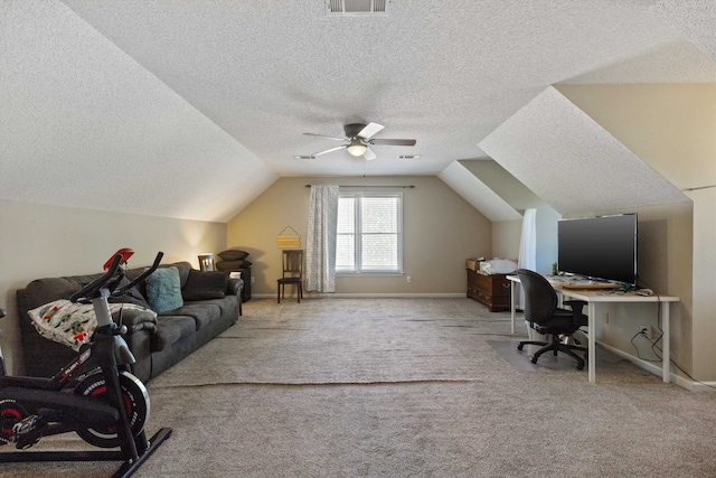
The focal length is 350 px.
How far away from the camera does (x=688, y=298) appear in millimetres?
2883

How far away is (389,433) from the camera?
2.27 meters

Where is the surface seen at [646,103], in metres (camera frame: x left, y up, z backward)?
(-2.42, 1.14, -2.93)

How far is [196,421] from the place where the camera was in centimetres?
243

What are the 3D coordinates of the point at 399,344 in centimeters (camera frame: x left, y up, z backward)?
(-49, -123, -410)

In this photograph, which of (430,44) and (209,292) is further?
(209,292)

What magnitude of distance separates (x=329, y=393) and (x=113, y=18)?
289cm

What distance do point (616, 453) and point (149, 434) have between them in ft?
9.49

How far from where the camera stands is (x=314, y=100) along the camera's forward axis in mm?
3215

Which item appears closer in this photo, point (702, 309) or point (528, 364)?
point (702, 309)

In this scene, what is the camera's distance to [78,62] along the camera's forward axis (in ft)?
7.08

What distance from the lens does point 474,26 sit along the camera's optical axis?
2.09 meters

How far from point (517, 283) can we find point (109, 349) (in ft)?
17.8

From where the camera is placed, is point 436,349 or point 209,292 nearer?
point 436,349

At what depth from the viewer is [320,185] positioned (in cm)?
710

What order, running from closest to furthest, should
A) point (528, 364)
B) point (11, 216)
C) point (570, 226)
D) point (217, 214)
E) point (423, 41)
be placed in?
1. point (423, 41)
2. point (11, 216)
3. point (528, 364)
4. point (570, 226)
5. point (217, 214)

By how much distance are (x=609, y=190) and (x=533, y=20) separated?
2267 mm

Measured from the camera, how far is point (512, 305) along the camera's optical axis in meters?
4.62

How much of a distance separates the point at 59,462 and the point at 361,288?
553 centimetres

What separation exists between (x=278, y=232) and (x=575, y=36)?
594 centimetres

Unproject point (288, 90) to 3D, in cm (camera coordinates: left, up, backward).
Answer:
(60, 128, -299)

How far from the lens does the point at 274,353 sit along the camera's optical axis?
3.83m

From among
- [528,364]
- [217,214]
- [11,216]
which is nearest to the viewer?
[11,216]
